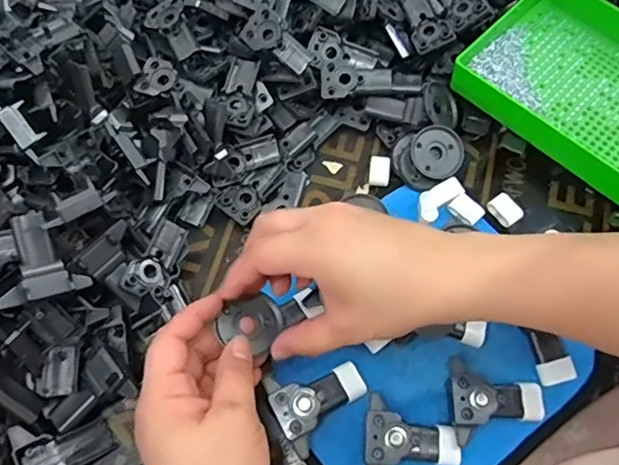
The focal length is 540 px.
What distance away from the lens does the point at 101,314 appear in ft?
1.27

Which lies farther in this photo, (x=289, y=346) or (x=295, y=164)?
(x=295, y=164)

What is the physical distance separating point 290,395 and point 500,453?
0.481ft

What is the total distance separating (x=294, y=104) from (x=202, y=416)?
0.29m

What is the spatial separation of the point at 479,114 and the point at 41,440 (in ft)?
1.35

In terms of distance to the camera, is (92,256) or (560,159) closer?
(92,256)

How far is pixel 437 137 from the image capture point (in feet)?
1.46

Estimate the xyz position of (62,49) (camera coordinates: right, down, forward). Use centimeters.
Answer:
(-18.6, -13.7, 41.1)

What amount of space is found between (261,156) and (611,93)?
0.30 m

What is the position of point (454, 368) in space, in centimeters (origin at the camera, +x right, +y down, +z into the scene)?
(10.1, 9.4, 37.7)

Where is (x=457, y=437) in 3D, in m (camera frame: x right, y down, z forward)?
(0.099, 0.137, 0.364)

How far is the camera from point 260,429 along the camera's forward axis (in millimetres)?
277

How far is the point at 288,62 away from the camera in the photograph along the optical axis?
1.431 ft

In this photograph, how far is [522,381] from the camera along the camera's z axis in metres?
0.39

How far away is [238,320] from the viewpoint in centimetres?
33.1

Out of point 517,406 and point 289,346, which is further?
point 517,406

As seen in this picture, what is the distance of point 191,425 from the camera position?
26.1 centimetres

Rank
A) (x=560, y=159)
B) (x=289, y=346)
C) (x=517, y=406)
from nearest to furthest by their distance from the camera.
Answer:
(x=289, y=346) < (x=517, y=406) < (x=560, y=159)

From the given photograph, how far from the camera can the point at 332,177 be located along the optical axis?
1.515ft

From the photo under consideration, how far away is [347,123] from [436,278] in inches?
9.08

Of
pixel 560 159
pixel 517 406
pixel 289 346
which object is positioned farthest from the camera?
pixel 560 159

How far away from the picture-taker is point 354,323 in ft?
0.94

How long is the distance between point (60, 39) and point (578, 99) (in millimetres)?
425
